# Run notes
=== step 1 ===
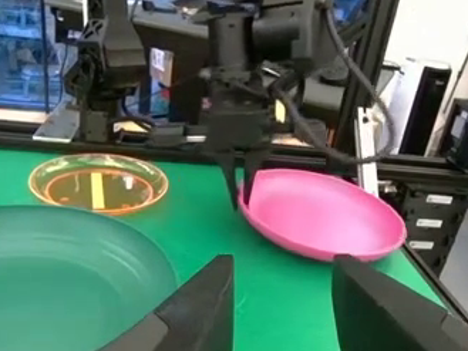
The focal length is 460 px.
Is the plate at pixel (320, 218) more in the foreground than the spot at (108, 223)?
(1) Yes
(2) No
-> (2) No
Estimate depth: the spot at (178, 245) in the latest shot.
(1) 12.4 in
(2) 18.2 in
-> (2) 18.2 in
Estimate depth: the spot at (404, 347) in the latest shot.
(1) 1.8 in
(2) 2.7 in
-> (2) 2.7 in
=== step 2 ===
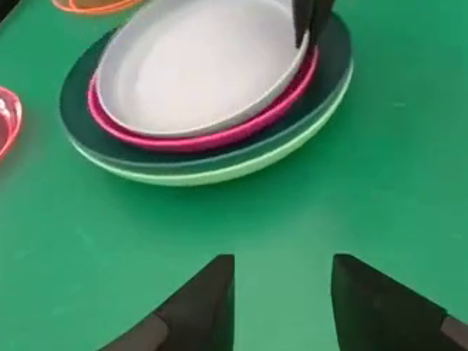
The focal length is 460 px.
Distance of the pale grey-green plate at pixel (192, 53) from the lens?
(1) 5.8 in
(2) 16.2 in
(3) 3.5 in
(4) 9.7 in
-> (2) 16.2 in
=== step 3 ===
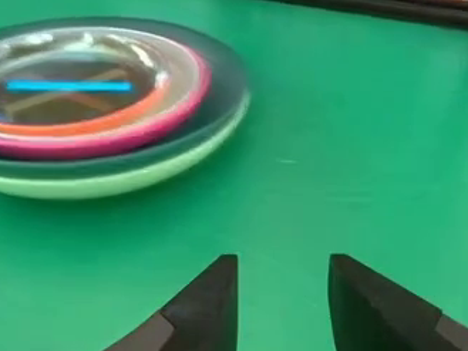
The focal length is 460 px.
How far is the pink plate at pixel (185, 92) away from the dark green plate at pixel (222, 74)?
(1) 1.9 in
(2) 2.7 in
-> (1) 1.9 in
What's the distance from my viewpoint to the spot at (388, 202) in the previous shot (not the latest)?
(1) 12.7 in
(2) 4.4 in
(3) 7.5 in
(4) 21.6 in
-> (1) 12.7 in
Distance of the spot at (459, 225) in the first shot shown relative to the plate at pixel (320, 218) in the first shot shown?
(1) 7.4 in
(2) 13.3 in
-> (2) 13.3 in
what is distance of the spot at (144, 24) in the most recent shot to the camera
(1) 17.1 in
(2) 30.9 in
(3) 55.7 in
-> (1) 17.1 in
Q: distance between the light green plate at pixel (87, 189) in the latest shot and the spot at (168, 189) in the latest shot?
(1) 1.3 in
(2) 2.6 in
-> (2) 2.6 in
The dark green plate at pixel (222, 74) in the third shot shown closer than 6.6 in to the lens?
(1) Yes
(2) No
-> (2) No
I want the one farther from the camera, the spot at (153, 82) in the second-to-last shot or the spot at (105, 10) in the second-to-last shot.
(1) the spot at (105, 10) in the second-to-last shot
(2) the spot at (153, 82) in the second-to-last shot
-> (1) the spot at (105, 10) in the second-to-last shot
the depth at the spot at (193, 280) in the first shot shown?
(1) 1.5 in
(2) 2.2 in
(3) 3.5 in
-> (3) 3.5 in
